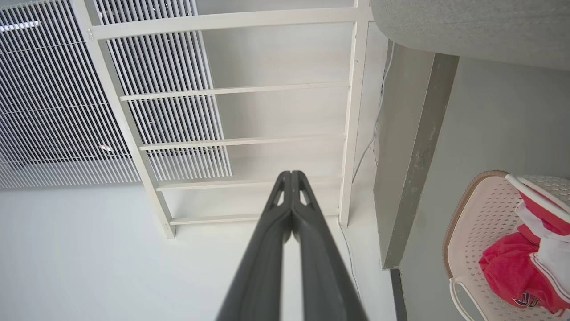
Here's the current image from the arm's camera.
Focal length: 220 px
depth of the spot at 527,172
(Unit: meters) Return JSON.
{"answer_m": 0.417}
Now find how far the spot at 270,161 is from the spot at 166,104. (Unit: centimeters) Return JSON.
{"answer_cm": 53.6}
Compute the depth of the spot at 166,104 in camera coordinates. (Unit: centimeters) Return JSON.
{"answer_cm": 79.4}
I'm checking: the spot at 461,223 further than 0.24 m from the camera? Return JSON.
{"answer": true}
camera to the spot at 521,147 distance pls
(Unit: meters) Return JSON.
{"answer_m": 0.427}
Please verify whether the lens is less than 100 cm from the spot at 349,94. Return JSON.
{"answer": true}
